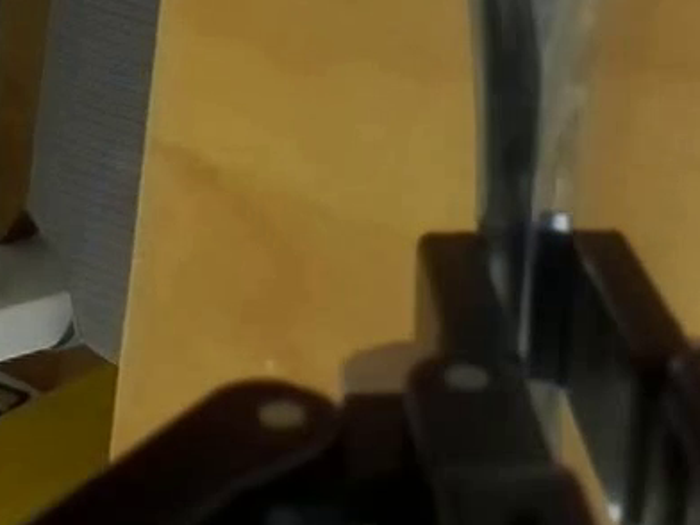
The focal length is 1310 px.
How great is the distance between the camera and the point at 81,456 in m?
0.882

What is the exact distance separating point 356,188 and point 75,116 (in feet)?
1.409

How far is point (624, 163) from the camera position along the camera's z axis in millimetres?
187

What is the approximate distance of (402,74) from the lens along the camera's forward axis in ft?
0.657

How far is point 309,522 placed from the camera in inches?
4.71

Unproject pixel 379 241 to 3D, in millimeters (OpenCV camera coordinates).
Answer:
(5, -3, 211)

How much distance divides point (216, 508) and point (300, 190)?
0.113 metres

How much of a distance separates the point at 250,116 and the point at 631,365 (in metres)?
0.097

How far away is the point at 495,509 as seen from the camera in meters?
0.101

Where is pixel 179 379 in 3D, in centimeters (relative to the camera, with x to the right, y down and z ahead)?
(-3.1, 2.1, 24.1)

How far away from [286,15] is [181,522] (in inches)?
4.67

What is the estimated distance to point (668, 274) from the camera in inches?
7.43

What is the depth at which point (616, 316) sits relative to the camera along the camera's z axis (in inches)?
5.70

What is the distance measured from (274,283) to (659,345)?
97 mm

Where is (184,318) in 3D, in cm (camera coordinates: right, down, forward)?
(-3.0, 1.0, 23.7)

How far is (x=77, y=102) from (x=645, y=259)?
0.463 metres

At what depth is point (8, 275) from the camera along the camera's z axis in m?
0.646

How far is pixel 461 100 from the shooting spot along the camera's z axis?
196 millimetres
